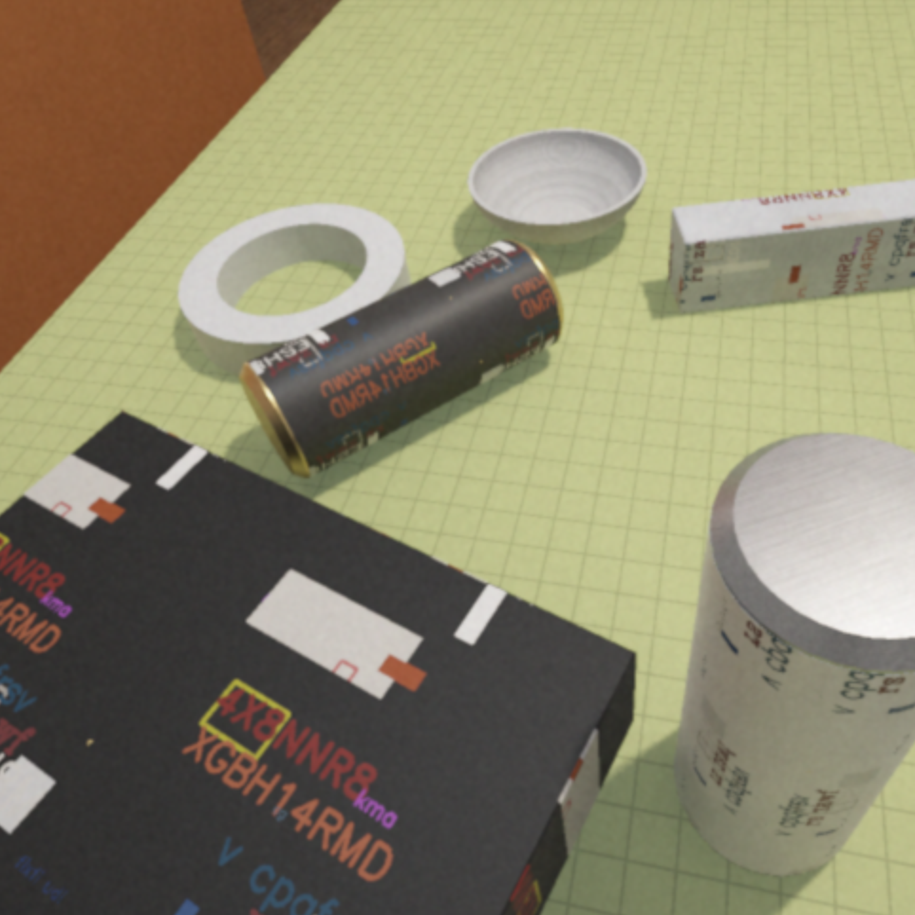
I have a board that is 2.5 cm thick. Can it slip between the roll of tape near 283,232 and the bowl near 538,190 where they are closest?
Yep.
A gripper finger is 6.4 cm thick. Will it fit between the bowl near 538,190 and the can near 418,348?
Nope.
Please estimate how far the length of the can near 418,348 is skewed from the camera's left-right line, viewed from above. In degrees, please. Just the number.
32
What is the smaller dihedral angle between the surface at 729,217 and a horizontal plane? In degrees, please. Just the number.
0
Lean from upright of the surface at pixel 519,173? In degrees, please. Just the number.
43
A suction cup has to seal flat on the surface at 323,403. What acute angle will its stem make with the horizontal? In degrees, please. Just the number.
39
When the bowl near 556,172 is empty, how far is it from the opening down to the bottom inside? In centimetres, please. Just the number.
3.0
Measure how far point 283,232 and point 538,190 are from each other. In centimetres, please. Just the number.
14.4
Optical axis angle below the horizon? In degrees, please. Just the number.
49
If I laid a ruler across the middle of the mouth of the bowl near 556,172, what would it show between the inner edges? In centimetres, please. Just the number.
9.0
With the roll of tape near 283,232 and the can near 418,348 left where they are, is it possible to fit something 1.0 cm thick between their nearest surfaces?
Yep.
